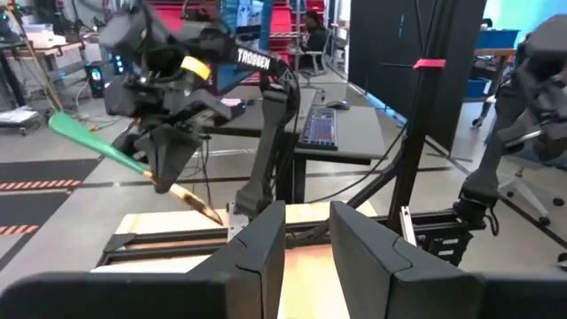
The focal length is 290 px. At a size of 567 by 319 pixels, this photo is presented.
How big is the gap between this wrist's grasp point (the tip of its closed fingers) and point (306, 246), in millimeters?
665

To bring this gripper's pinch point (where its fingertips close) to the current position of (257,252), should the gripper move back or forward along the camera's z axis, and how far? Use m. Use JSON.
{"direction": "back", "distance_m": 0.045}

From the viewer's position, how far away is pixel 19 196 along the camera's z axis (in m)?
2.278

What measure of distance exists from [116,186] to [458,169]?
315.6 centimetres

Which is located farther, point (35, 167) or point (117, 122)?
point (117, 122)

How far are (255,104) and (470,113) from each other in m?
3.696

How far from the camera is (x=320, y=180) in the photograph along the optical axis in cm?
260.2

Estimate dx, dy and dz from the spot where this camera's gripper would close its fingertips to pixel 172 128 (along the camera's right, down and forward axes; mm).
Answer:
(-147, -60, 236)

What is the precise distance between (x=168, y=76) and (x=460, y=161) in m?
3.215

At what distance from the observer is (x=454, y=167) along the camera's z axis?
283.8cm

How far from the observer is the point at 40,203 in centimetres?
220.7

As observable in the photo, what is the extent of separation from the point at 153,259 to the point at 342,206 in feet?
2.365

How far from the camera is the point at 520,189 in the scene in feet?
7.612

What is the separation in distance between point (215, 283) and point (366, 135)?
4.086 ft

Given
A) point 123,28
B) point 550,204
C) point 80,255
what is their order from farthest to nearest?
point 550,204 > point 80,255 > point 123,28

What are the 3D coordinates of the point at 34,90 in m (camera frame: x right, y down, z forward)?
(-3.268, -0.932, 3.702)

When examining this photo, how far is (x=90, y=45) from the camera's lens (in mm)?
4497

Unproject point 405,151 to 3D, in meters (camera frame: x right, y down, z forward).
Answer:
(0.275, -0.024, 0.660)

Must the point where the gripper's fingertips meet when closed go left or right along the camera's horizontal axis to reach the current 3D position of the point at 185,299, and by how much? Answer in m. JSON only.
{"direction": "left", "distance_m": 0.023}

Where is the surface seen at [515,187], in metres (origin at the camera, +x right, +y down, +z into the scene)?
(1.911, 0.209, 2.366)

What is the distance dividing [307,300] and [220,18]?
86.5 cm

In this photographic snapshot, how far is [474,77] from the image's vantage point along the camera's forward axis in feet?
12.069

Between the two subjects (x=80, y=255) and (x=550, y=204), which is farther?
(x=550, y=204)

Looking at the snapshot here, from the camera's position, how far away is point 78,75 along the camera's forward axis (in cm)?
444.0

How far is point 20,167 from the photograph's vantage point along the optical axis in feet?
8.753

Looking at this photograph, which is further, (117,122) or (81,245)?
(117,122)

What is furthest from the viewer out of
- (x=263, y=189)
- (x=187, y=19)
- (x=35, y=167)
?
(x=35, y=167)
